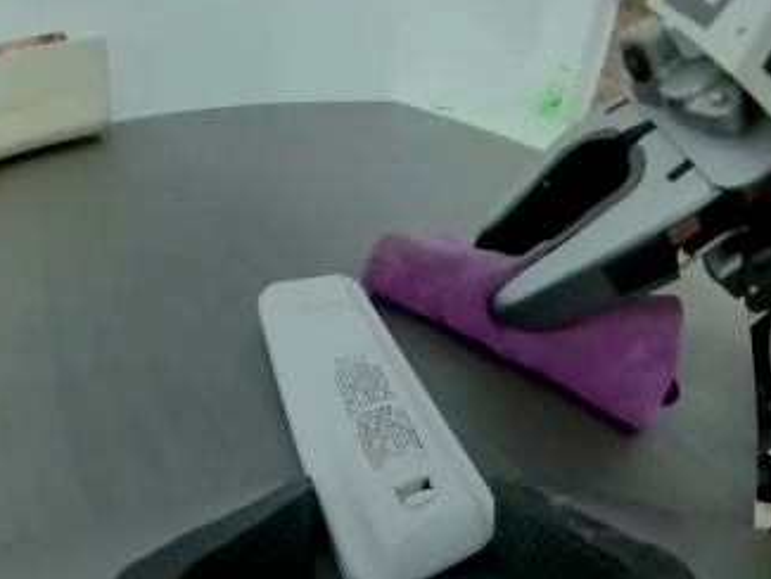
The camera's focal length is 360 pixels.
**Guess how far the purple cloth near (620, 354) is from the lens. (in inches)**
about 5.4 in

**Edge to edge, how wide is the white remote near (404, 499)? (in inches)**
about 1.6 in

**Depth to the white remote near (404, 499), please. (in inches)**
about 3.5 in

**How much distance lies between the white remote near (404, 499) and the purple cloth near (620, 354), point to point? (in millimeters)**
about 109 mm

